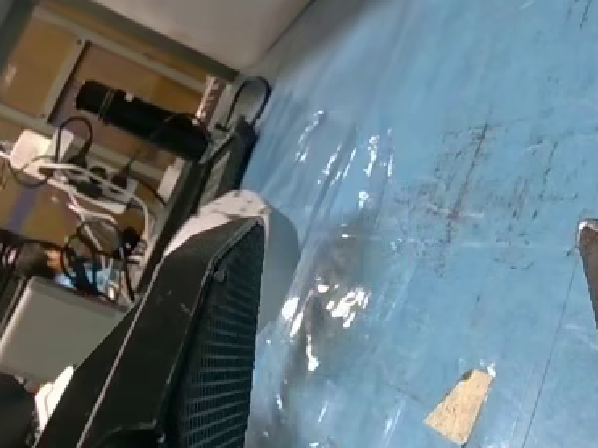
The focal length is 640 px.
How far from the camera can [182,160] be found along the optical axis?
84.3 cm

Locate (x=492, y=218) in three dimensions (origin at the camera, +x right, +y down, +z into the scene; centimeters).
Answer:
(7.1, -0.2, 22.9)

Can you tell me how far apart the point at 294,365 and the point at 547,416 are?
186mm

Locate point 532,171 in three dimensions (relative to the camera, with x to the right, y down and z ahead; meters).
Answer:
(0.082, -0.018, 0.217)

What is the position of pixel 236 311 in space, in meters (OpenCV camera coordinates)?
(-0.008, 0.012, 0.086)

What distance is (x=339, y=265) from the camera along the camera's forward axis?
34.1 cm

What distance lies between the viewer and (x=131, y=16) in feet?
3.380

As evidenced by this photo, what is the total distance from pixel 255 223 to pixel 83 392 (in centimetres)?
3.9

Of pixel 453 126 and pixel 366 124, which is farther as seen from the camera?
pixel 366 124

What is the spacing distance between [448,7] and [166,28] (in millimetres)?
770

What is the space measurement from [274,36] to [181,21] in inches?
6.39

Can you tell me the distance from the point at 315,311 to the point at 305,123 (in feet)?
0.729

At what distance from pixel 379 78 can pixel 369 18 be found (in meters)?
0.092

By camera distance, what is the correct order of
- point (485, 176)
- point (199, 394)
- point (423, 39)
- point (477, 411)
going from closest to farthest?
1. point (199, 394)
2. point (477, 411)
3. point (485, 176)
4. point (423, 39)

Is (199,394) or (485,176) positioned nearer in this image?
(199,394)

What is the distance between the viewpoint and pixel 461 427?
8.08 inches

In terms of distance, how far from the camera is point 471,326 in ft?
0.718

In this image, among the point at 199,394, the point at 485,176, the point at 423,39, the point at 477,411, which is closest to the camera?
the point at 199,394

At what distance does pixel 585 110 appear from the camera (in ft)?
0.665

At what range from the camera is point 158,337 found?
72 millimetres

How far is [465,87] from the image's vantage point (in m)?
0.284

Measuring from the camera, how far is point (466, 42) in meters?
0.300

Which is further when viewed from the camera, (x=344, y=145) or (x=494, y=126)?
(x=344, y=145)
